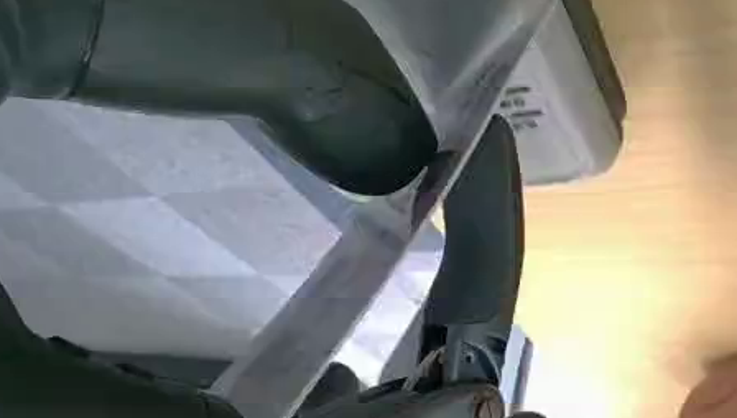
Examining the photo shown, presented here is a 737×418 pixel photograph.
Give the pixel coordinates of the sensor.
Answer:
[551,99]

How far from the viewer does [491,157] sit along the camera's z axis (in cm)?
14.0

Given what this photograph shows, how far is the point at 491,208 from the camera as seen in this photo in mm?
140

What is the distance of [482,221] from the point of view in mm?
140

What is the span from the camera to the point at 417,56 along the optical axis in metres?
0.16

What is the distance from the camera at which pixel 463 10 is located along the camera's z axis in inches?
5.63
